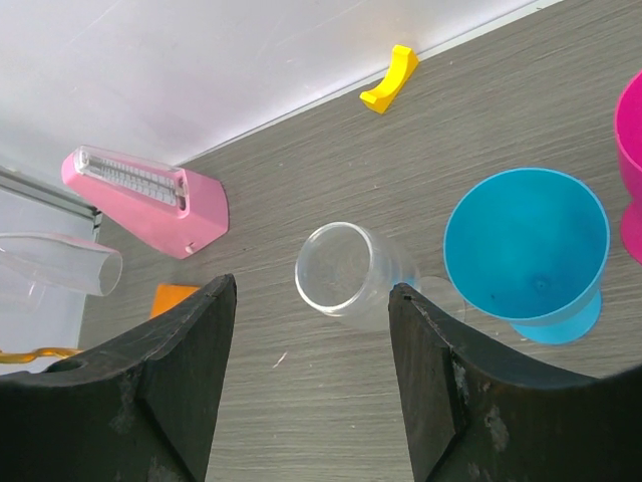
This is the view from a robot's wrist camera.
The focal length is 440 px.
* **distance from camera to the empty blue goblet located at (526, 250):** 309 millimetres
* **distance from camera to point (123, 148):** 699 millimetres
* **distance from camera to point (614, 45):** 397 millimetres
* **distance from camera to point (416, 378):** 106 millimetres
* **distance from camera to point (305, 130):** 583 millimetres
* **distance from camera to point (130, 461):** 69 millimetres
